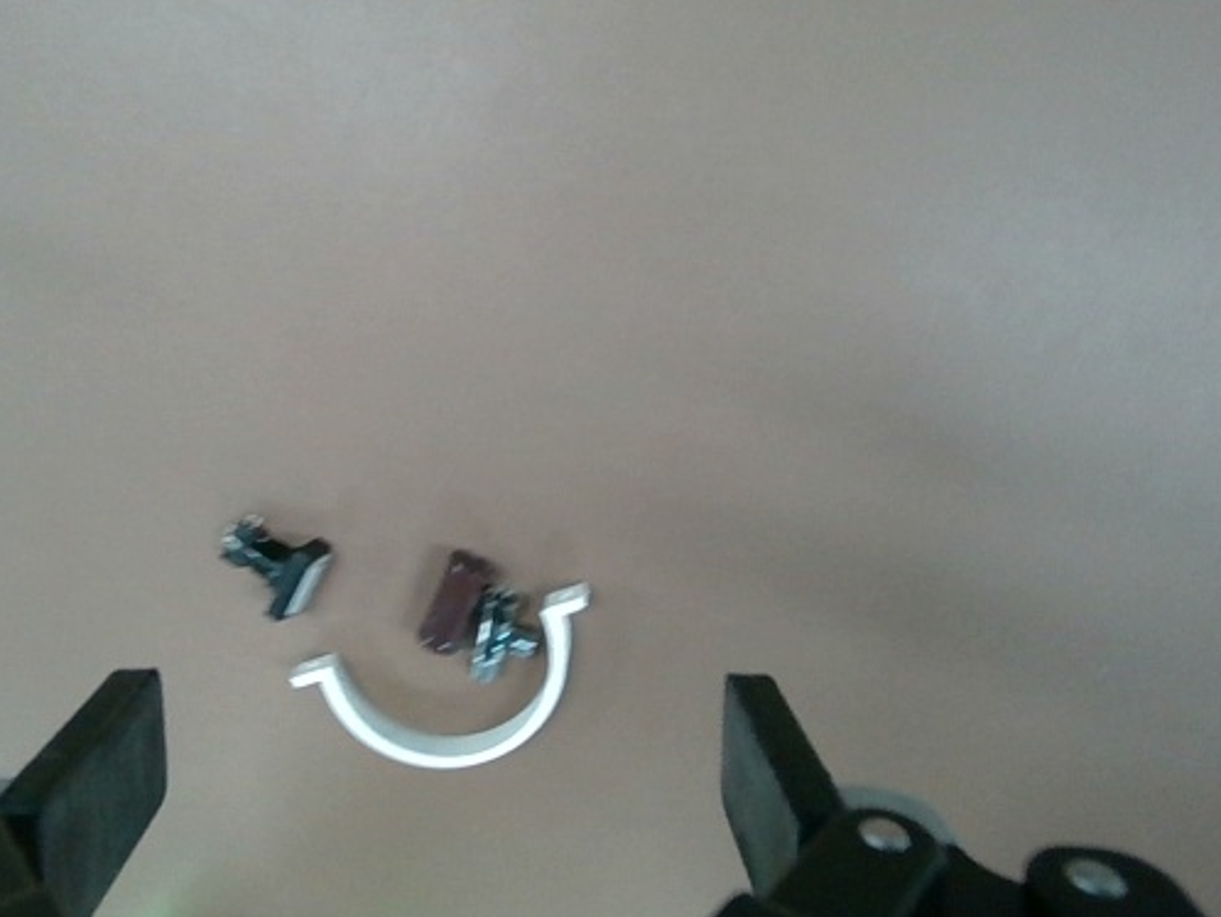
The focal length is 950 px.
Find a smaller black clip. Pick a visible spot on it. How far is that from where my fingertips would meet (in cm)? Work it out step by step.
Where the fingertips would meet: at (443, 727), depth ≈ 16.4 cm
Smaller black clip: at (280, 560), depth ≈ 60.8 cm
Ahead = object depth - fingertip depth = 60.8 - 16.4 = 44.4 cm
Right of the fingertips ≈ -13.2 cm
Down from the fingertips ≈ 6.0 cm
Distance = √(ahead² + right² + down²) = √(44.4² + (-13.2)² + 6.0²) = 46.7 cm
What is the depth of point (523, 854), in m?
0.65
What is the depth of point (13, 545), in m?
0.64
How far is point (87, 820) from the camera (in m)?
0.12
